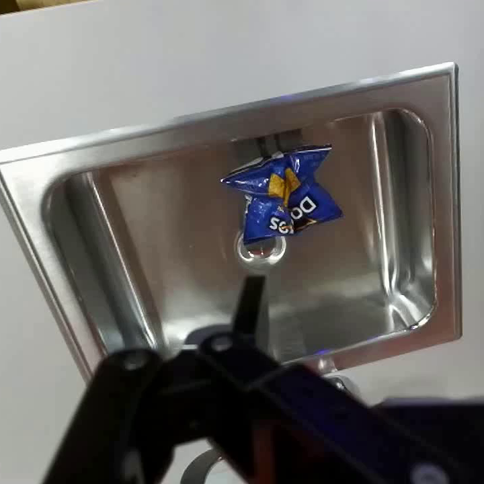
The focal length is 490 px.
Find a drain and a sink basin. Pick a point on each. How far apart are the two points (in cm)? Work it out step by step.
Drain: pixel (259, 254), depth ≈ 67.7 cm
Sink basin: pixel (124, 212), depth ≈ 61.2 cm
Gap across the image ≈ 16.9 cm
Depth gap = 67.7 − 61.2 = 6.5 cm
Distance = √(gap across the image² + depth gap²) = √(16.9² + 6.5²) = 18.1 cm
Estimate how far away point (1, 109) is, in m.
0.450
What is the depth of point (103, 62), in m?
0.449
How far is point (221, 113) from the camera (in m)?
0.486
